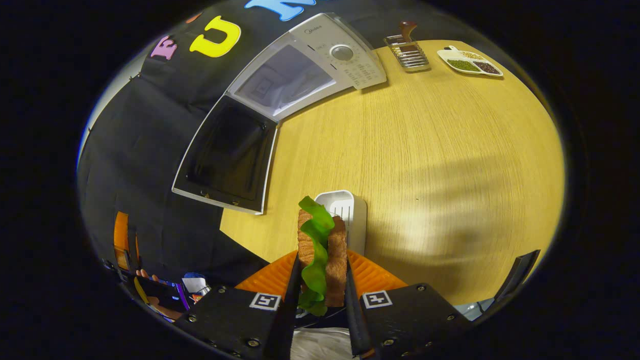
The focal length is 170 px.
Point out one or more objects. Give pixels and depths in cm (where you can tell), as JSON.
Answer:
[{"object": "wire utensil holder", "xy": [406, 48]}, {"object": "wooden table", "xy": [426, 150], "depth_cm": 19.6}, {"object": "microwave", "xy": [318, 68]}, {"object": "small white tray", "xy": [344, 211], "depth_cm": 22.4}, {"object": "sandwich", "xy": [322, 252], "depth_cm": 10.8}]

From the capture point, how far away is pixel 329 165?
298mm

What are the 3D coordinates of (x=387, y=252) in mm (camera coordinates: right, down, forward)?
(89, 106, 181)

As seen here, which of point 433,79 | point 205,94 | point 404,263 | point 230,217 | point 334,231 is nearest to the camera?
point 334,231

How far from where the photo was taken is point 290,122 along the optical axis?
0.452 meters

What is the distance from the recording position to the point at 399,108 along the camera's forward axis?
246 mm

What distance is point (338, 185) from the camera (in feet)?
0.888

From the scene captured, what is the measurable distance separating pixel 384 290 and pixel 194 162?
1.198 feet

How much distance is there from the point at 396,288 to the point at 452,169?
18.7 centimetres

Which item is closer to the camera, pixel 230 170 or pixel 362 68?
pixel 362 68

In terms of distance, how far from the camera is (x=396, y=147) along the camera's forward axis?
0.228 metres

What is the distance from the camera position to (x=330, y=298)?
0.290 feet

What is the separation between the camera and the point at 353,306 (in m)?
0.062

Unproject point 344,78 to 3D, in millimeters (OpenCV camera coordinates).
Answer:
(55, -254, 295)

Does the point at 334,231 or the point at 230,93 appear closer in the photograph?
the point at 334,231

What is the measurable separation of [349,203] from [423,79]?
0.325 metres

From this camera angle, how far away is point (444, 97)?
190 mm

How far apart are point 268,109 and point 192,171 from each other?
0.308 meters
